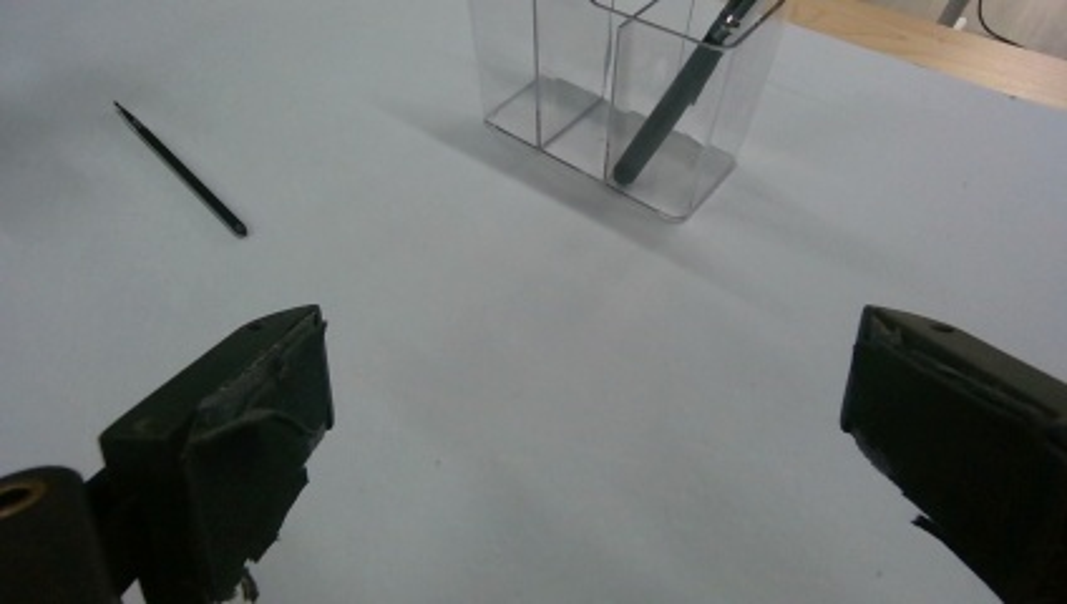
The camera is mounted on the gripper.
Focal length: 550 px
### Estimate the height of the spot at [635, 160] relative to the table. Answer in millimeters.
26 mm

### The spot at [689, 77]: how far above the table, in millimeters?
74 mm

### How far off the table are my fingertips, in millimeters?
93 mm

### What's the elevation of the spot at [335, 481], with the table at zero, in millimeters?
0 mm

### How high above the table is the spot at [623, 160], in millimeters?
23 mm

